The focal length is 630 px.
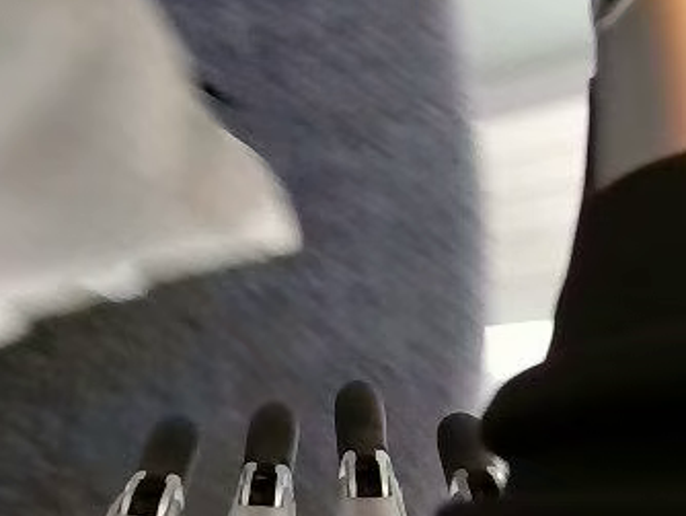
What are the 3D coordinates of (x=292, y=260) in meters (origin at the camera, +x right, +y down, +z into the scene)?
(-0.027, 0.001, 0.327)

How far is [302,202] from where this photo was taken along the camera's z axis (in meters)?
0.327

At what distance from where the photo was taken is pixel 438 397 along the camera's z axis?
0.321 m

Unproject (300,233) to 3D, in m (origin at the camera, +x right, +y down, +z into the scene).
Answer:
(-0.022, -0.013, 0.327)

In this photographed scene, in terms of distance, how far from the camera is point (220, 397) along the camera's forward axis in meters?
0.315

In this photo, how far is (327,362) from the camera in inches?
12.52

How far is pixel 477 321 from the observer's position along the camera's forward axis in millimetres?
335

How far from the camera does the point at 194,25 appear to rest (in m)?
0.313

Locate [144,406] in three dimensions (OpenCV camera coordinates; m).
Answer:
(-0.102, 0.076, 0.318)

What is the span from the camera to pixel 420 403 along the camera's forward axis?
31.8cm

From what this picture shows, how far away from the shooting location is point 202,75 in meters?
0.319

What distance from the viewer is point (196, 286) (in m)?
0.329
